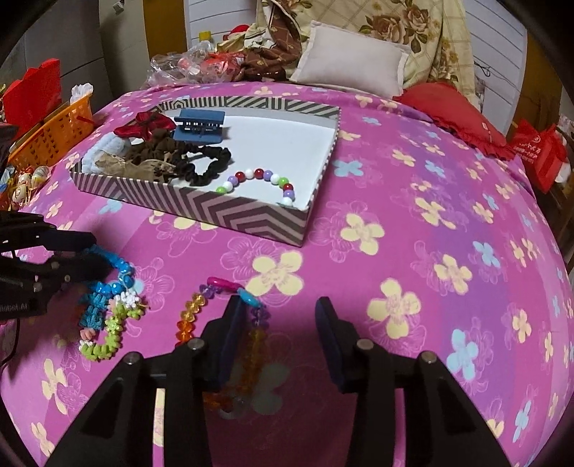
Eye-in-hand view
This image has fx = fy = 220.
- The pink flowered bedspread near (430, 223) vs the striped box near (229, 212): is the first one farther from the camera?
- yes
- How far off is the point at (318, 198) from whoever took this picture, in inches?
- It's about 7.3 inches away.
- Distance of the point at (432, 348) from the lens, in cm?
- Close to 10.5 centimetres.
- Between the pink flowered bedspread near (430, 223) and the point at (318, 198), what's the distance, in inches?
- It comes to 4.5 inches.
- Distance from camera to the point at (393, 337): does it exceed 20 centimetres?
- no
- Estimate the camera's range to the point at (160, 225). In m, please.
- That's 0.170 metres.
